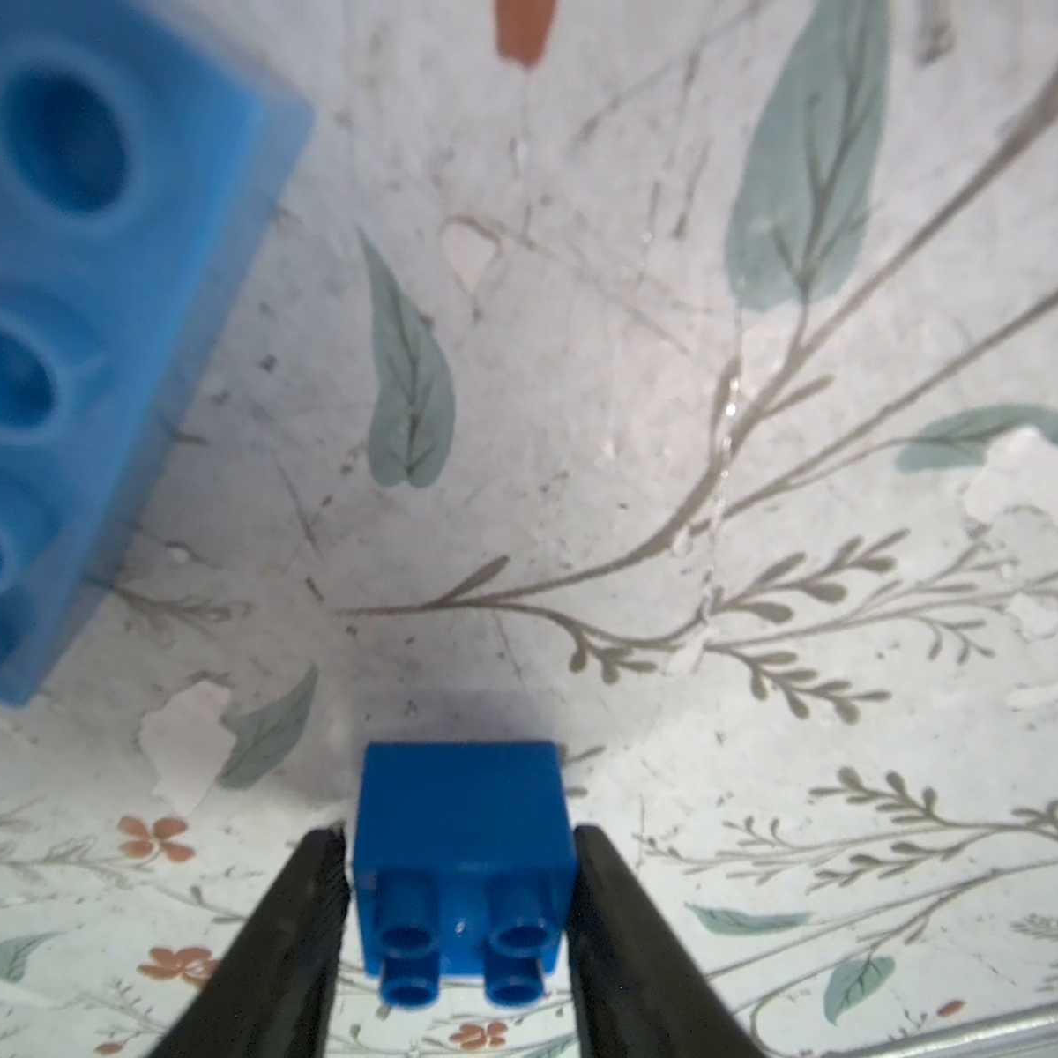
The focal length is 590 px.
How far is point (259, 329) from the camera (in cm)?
6.2
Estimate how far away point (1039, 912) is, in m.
0.121
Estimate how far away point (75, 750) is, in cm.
9.4
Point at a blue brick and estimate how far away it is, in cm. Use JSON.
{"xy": [465, 839], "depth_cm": 8.2}
